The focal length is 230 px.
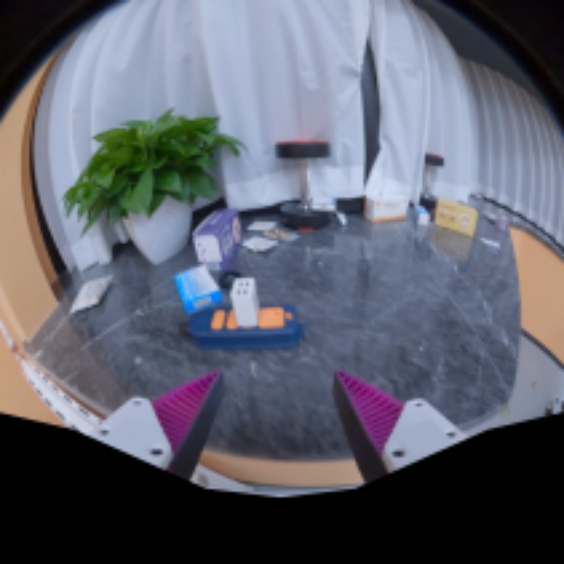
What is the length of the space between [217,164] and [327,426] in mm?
710

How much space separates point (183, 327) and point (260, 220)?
0.501 metres

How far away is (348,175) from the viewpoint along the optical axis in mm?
707

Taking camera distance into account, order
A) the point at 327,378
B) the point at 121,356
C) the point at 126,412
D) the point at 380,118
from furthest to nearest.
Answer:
the point at 380,118
the point at 121,356
the point at 327,378
the point at 126,412

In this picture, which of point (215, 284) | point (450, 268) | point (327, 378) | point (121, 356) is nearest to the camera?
point (327, 378)

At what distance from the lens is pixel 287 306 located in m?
0.360

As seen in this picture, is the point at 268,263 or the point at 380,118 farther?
the point at 380,118

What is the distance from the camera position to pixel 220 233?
0.490 metres

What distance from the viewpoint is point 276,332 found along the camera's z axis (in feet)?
1.044

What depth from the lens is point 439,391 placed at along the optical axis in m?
0.235

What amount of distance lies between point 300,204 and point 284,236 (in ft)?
0.489

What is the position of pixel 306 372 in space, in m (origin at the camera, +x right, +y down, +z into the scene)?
(0.032, 0.121, 0.295)

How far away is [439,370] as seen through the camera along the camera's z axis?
263 mm

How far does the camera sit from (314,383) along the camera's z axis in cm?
28.0

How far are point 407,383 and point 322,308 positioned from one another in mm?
195

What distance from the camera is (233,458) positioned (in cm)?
19.7

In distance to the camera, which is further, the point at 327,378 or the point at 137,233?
the point at 137,233

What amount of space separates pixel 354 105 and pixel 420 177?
1.551ft

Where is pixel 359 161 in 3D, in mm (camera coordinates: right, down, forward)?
(259, -402, 677)

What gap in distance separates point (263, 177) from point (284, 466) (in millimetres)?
752

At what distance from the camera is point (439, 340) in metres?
0.308

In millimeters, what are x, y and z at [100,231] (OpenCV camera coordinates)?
(-566, -161, 549)

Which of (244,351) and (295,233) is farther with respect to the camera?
(295,233)
